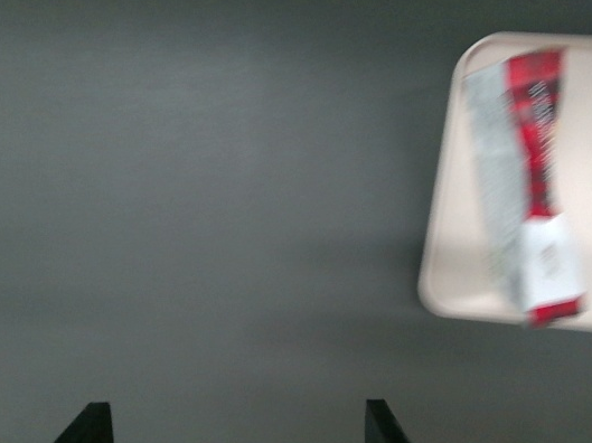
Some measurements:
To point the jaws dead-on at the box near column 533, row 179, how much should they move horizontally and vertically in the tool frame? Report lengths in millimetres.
220 millimetres to the right / 88 millimetres up
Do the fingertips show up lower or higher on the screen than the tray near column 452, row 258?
lower
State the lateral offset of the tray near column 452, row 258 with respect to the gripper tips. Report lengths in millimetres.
202 millimetres to the right
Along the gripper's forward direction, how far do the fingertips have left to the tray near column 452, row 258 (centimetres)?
28.0 centimetres
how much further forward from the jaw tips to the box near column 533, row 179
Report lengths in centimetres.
18.7 centimetres
